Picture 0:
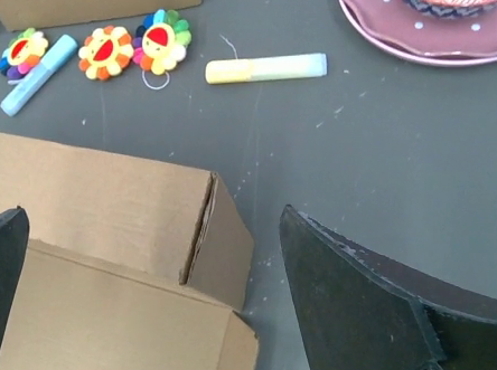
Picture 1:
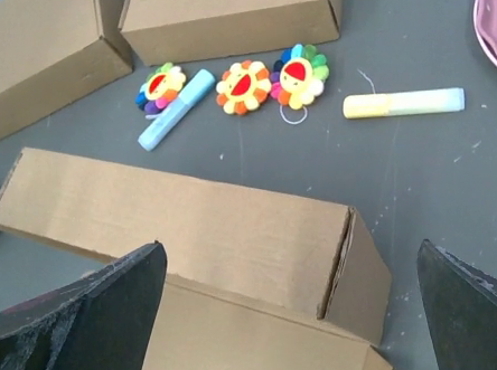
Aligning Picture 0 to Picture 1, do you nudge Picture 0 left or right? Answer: right
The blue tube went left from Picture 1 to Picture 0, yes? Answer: yes
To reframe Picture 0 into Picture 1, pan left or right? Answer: left
